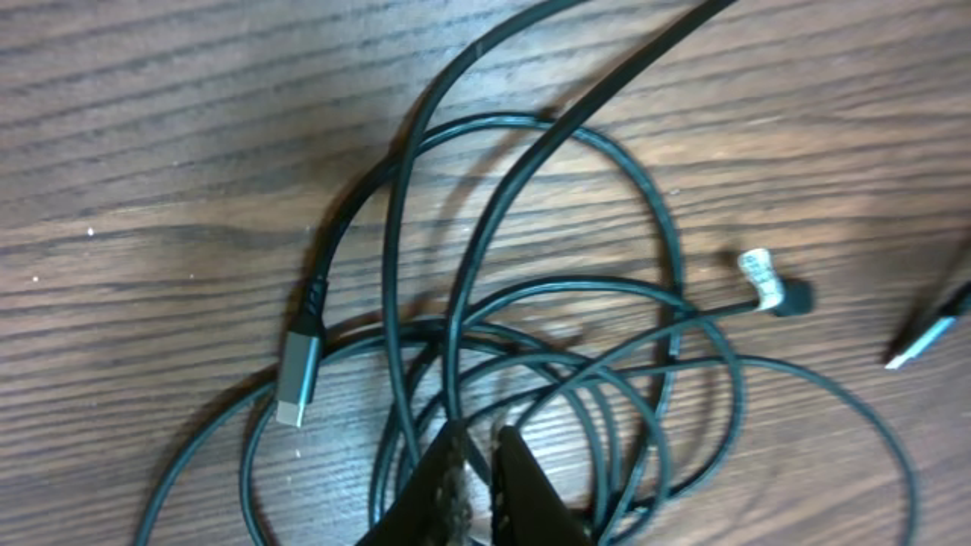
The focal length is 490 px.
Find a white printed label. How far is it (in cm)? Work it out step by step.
Pixel: (756, 258)
Edge pixels: (750, 250), (775, 305)
Apparent size = sqrt((775 - 750)**2 + (305 - 250)**2) = 60 px
True size ~ 2.0 cm
Distance = focal length * true size / apparent size = 490 * 2.0 / 60 = 16.3 cm
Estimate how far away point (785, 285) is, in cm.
17.4
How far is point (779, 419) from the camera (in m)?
0.20
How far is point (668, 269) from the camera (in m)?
0.17
